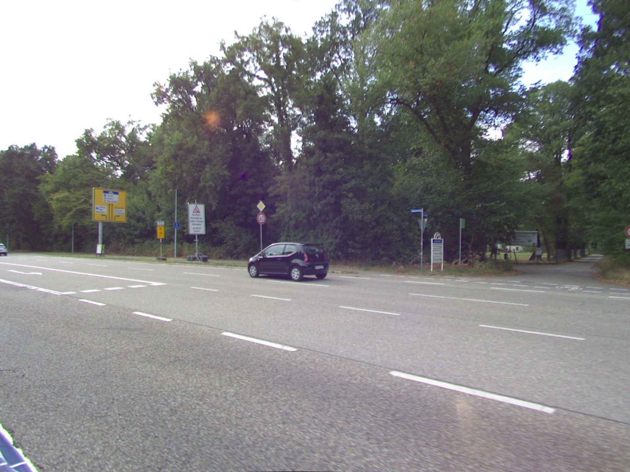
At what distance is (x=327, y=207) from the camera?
77.3ft

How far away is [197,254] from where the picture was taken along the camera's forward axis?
33.4 metres

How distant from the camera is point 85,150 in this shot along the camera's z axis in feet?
175

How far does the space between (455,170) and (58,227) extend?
5115 centimetres

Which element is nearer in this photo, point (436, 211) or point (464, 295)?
point (464, 295)

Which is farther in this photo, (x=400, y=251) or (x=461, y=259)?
(x=400, y=251)

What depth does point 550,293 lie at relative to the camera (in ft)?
37.4

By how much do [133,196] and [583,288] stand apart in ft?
155

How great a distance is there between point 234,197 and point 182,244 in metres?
8.75

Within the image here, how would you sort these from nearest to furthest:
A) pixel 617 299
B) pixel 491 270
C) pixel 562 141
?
1. pixel 617 299
2. pixel 491 270
3. pixel 562 141

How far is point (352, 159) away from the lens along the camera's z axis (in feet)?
83.5

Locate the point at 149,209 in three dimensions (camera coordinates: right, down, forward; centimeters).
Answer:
(-1798, -276, 4207)

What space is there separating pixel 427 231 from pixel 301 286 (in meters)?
14.4

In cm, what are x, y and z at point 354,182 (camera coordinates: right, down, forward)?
(230, -303, 2292)

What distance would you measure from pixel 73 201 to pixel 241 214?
28.9 meters

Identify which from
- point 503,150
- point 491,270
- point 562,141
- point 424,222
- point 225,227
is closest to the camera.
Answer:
point 424,222

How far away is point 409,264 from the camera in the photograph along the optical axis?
23808mm

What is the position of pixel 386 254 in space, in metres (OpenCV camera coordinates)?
(4.46, 1.13, 24.61)

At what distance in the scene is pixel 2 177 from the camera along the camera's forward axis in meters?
63.3

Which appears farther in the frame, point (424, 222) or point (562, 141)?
point (562, 141)

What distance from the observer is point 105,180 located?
52698 millimetres

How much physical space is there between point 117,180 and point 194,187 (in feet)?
80.1

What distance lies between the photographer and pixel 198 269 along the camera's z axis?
876 inches
